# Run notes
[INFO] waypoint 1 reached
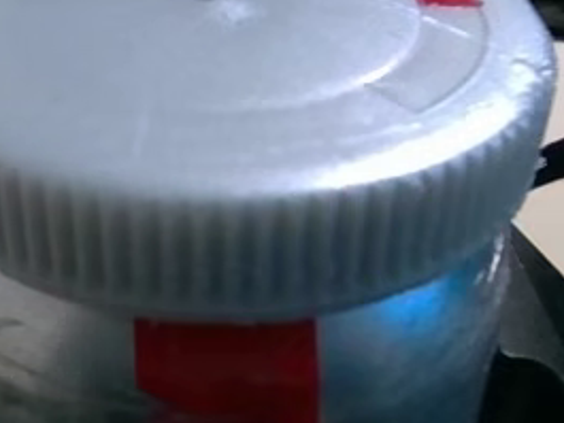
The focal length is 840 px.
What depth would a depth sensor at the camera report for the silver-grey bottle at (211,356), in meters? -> The camera is 0.070 m from the silver-grey bottle at (211,356).
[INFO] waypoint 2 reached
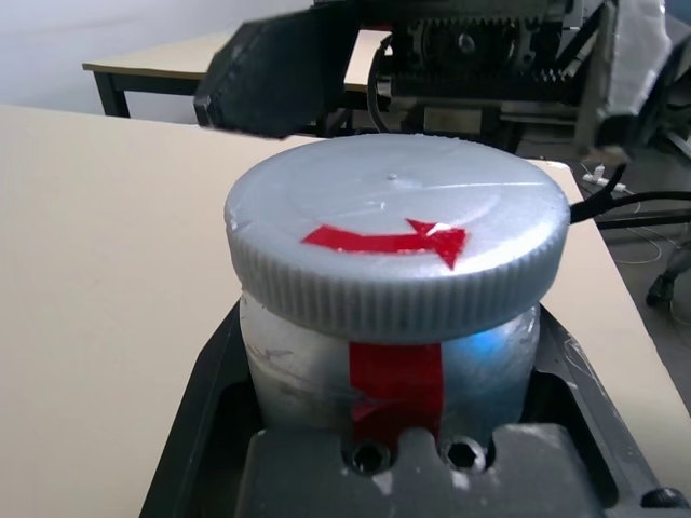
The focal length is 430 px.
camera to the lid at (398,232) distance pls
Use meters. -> Roughly 0.067 m.
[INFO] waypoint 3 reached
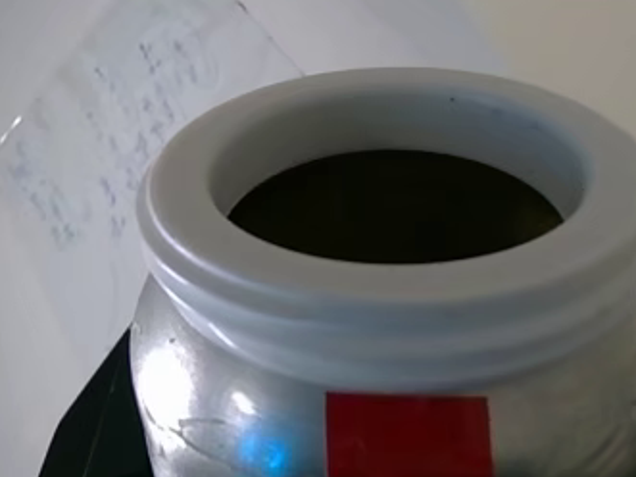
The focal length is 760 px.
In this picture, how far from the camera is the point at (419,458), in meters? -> About 0.067 m from the camera.
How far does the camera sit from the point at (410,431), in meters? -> Roughly 0.068 m.
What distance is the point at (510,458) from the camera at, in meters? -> 0.071 m, roughly.
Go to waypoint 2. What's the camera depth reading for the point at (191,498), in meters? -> Maybe 0.062 m.
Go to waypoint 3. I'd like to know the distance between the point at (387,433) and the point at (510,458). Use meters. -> Approximately 0.013 m.
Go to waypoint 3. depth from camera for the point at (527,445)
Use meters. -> The depth is 0.071 m.
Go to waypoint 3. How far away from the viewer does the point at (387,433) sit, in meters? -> 0.067 m from the camera.
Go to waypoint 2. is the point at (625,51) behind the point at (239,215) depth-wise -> Yes
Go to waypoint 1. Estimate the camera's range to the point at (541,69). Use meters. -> I'd estimate 0.079 m.
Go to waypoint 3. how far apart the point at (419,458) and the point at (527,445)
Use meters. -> It's about 0.012 m.
